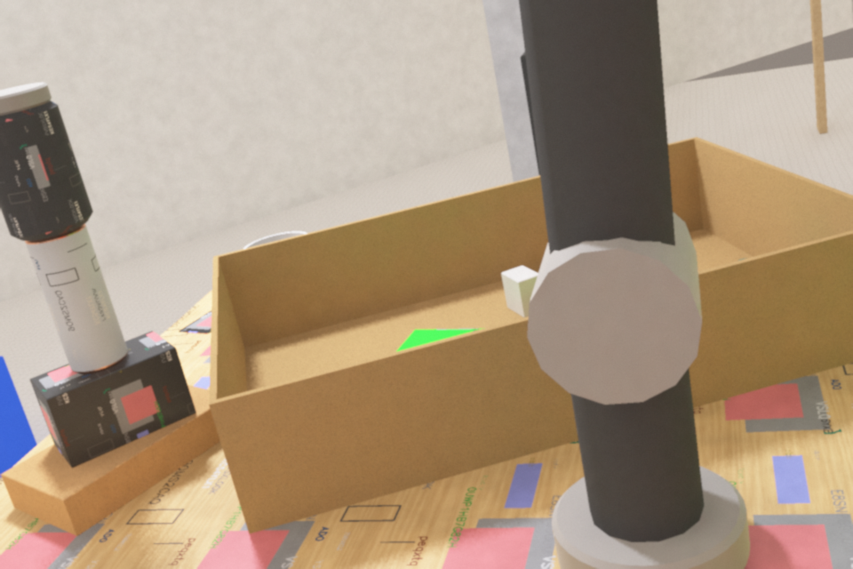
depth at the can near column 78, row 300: 857 mm
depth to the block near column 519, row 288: 1061 mm
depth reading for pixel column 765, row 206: 1051 mm
